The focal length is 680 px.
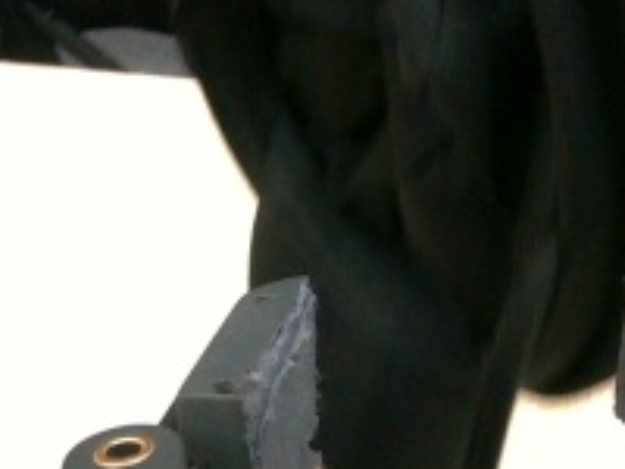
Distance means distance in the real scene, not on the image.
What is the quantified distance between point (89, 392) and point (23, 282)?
94mm

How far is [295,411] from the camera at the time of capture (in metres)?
0.086

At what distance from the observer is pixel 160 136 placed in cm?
50.0

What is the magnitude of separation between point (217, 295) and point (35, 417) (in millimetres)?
106

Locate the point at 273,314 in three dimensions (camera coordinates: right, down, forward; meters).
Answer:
(-0.005, 0.011, 0.095)

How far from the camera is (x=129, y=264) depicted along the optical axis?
1.343 feet

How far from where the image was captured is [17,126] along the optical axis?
52.2 centimetres

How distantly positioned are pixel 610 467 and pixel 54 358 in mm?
279

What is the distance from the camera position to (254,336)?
0.087 m

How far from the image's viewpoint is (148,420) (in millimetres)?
331

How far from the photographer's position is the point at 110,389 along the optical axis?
34.6 cm

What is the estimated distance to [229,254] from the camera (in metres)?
0.407

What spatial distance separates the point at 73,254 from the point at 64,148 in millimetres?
110

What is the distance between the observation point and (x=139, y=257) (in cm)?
41.2

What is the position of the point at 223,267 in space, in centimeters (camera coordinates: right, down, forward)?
(-4.9, 1.9, 39.9)

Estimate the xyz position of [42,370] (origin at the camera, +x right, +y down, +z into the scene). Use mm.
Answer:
(-134, 69, 359)
